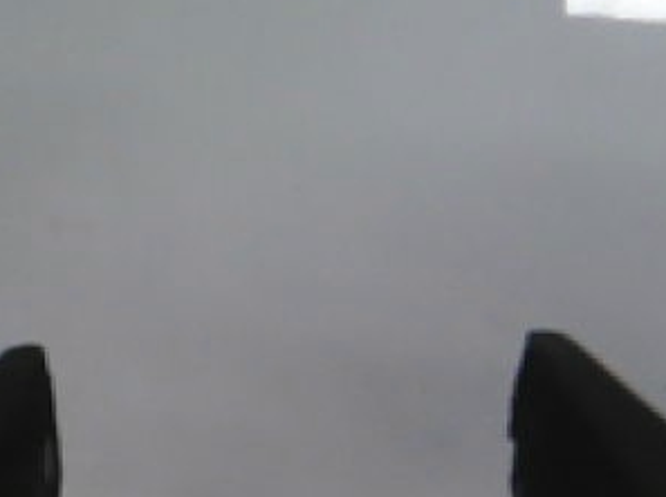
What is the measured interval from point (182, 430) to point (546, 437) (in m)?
0.188

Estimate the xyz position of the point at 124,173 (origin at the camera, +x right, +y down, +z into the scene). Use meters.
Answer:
(-0.058, -0.021, 0.303)

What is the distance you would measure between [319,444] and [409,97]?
3.50 inches

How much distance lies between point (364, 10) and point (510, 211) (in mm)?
68

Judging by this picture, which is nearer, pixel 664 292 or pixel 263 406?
pixel 664 292

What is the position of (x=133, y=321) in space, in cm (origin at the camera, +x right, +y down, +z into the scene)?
(-5.3, 1.9, 29.4)

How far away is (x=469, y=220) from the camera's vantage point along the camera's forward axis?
0.885ft

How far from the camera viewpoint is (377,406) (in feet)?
0.886

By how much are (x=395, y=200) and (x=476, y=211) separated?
2.1cm

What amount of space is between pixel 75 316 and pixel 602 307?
5.44 inches

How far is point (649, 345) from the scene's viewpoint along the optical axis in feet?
0.830

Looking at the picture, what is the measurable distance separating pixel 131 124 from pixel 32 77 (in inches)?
1.49

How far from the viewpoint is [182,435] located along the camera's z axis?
0.284 metres

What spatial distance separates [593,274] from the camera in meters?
0.259

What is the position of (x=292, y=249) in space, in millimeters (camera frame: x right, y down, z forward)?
(-10, 0, 283)

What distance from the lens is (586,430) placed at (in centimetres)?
9.7

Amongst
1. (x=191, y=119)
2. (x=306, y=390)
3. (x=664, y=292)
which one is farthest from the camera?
(x=191, y=119)

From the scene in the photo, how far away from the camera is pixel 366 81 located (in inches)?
11.19

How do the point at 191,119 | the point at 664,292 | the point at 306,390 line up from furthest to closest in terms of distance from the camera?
the point at 191,119 → the point at 306,390 → the point at 664,292

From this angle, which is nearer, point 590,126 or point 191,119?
point 590,126

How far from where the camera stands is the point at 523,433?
116 millimetres

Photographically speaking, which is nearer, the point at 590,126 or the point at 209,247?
the point at 590,126

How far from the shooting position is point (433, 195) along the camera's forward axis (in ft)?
0.898
